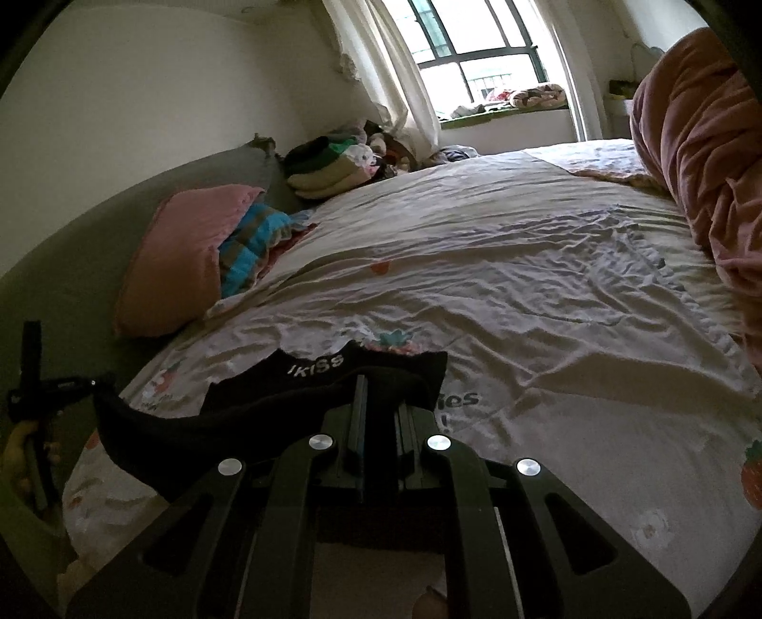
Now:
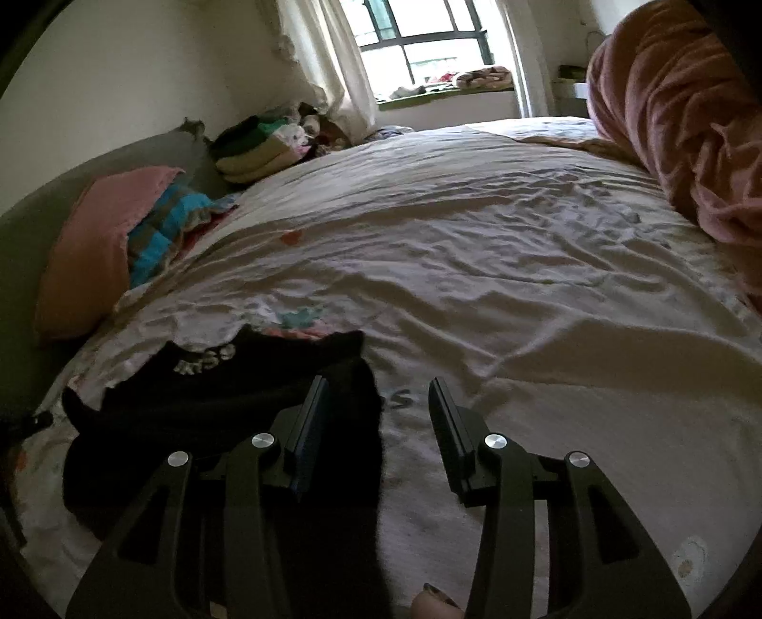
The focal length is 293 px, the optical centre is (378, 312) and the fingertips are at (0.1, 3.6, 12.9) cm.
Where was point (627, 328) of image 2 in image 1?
[625, 359]
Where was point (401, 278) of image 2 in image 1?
[472, 312]
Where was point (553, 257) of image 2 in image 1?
[585, 300]
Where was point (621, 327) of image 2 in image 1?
[621, 358]
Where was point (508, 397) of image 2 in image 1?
[538, 400]
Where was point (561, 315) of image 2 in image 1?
[581, 348]
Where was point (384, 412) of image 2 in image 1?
[456, 407]
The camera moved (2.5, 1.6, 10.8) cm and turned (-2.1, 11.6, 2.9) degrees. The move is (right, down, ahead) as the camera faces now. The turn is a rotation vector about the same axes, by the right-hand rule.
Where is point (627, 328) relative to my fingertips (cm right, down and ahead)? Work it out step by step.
In image 1: (625, 359)
Lens distortion: too large to triangulate
Estimated depth ≈ 15.0 cm
Right of the camera ≈ 17.6 cm
Down from the camera ≈ 1.1 cm
Offset = (right, down, depth) − fingertips = (17.6, 1.1, 15.0) − (0.1, 3.6, 12.9) = (17.5, -2.5, 2.1) cm
Between the fingers? no
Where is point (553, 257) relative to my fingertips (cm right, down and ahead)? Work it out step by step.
In image 1: (585, 300)
Lens distortion: too large to triangulate
Estimated depth ≈ 25.2 cm
Right of the camera ≈ 17.6 cm
Down from the camera ≈ -5.6 cm
Offset = (right, down, depth) − fingertips = (17.6, -5.6, 25.2) − (0.1, 3.6, 12.9) = (17.5, -9.2, 12.3) cm
Between the fingers? no
